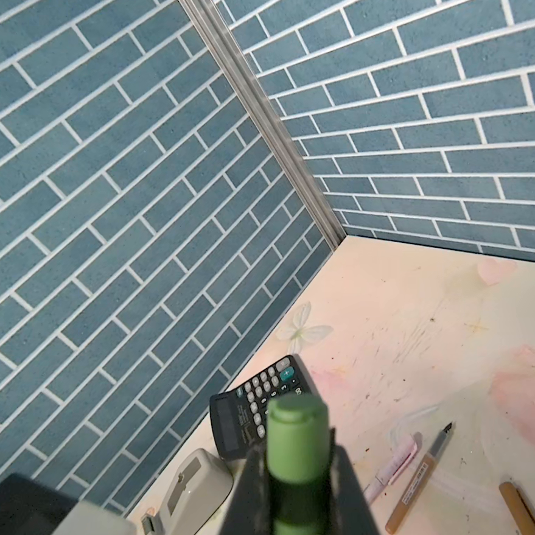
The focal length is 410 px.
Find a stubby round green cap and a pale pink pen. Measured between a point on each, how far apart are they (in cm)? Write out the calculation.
Stubby round green cap: at (296, 412), depth ≈ 7.9 cm
Pale pink pen: at (406, 450), depth ≈ 46.4 cm
Gap across the image ≈ 23.4 cm
Depth gap = 46.4 - 7.9 = 38.5 cm
Total distance = sqrt(gap across the image^2 + depth gap^2) = sqrt(23.4^2 + 38.5^2) = 45.1 cm
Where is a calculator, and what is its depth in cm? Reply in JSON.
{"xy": [235, 407], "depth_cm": 61.4}
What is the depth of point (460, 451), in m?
0.43
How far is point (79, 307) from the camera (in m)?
0.60
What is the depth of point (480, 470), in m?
0.41
